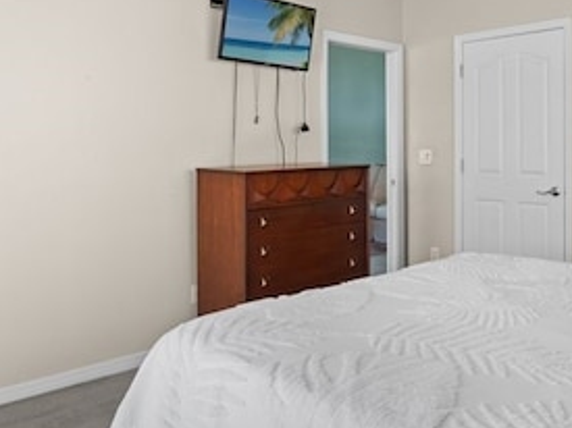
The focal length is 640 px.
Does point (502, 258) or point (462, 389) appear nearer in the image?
point (462, 389)

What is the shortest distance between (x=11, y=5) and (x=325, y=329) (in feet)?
7.87

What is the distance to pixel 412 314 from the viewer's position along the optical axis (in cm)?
208

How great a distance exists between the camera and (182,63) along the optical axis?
380 cm

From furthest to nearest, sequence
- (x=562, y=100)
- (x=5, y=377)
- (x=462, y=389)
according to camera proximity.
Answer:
(x=562, y=100) > (x=5, y=377) > (x=462, y=389)

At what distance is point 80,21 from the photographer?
341cm

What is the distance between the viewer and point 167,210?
384 cm

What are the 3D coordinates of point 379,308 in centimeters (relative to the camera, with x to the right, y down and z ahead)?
(32, 31, 216)

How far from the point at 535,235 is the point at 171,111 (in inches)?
100.0

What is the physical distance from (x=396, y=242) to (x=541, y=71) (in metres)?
1.77

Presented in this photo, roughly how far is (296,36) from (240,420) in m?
3.04

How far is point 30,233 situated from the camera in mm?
3401

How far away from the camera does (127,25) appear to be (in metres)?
3.58

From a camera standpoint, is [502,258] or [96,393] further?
[96,393]

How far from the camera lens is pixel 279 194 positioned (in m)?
3.68

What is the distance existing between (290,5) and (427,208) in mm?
1919

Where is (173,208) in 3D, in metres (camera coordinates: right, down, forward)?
(-0.66, -0.05, 3.87)

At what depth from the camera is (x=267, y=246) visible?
365 centimetres

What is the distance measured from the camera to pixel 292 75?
4284mm

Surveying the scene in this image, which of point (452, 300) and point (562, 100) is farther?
point (562, 100)

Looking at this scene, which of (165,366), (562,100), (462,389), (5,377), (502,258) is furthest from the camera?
(562,100)

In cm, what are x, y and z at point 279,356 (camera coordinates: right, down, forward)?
(-1, 37, 173)

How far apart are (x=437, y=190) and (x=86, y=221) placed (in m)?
2.61
